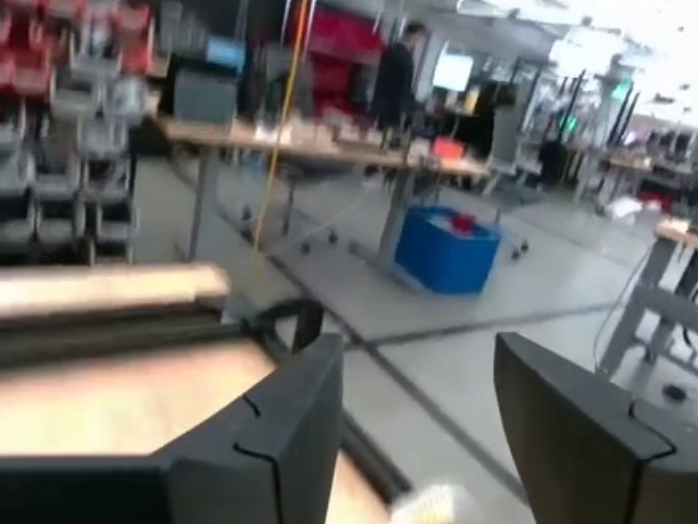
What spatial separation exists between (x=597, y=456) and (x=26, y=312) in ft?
1.782

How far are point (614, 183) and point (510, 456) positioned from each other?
463.9 cm

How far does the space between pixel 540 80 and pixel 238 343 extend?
582.8cm

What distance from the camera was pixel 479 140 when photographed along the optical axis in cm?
400.1

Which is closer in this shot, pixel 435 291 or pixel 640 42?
pixel 435 291

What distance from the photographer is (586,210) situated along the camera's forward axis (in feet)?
19.182

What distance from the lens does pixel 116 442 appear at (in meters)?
0.389

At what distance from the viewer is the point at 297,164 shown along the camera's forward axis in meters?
3.075

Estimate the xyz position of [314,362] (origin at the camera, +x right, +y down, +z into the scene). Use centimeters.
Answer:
(-0.6, 1.7, 8.8)

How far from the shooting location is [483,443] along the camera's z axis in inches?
72.64

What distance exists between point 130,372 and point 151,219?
2665 millimetres

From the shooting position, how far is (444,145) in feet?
9.692

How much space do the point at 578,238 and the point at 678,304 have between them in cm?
306.4

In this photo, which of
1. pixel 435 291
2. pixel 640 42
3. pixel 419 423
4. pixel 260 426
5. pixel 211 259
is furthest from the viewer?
pixel 640 42

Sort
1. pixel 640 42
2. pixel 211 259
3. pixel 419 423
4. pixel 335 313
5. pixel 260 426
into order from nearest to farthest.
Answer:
pixel 260 426
pixel 419 423
pixel 335 313
pixel 211 259
pixel 640 42

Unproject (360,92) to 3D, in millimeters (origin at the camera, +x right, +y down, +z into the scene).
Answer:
(115, -1577, 4793)

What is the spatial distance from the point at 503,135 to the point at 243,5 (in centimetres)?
243.4

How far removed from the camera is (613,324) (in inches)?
126.26

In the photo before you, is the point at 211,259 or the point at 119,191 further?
the point at 211,259

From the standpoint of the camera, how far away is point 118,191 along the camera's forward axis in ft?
6.472

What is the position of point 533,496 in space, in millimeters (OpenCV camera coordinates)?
(31, 40, 85)

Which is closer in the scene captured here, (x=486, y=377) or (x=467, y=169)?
(x=486, y=377)

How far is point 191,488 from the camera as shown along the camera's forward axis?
1.47 inches
